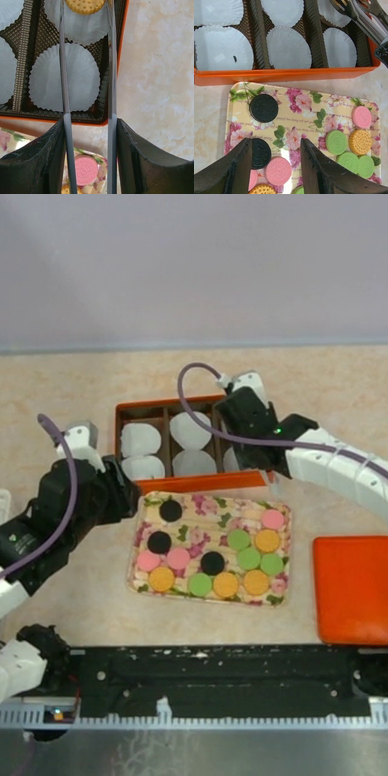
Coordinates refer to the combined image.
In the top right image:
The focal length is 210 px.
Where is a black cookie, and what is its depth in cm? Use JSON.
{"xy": [261, 152], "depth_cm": 31.7}
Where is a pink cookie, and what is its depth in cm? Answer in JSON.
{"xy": [279, 170], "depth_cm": 33.0}
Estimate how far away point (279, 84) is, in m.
0.364
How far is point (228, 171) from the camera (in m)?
0.087
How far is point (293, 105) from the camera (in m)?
0.362
